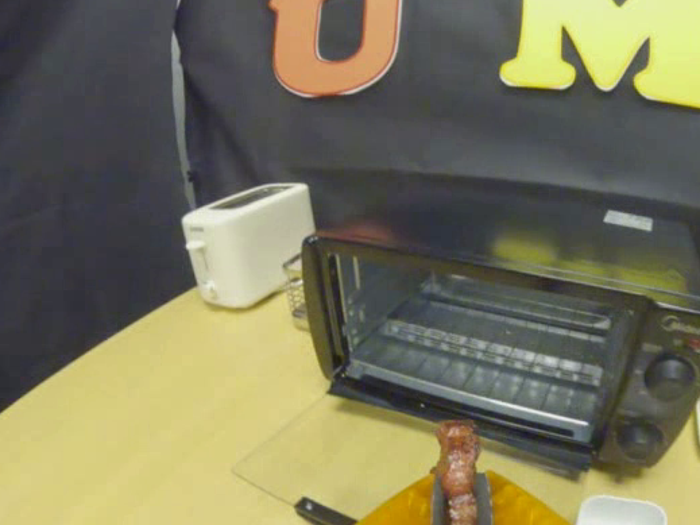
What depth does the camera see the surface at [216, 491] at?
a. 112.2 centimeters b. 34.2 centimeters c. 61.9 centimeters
b. 34.2 centimeters
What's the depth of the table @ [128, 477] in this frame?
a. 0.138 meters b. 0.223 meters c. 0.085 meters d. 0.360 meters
d. 0.360 meters
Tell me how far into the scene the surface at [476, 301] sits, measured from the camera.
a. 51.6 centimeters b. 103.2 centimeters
a. 51.6 centimeters
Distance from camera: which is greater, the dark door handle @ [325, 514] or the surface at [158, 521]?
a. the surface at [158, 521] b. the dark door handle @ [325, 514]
a. the surface at [158, 521]
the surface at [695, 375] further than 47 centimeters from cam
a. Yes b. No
b. No
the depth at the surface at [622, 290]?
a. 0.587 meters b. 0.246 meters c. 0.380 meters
b. 0.246 meters
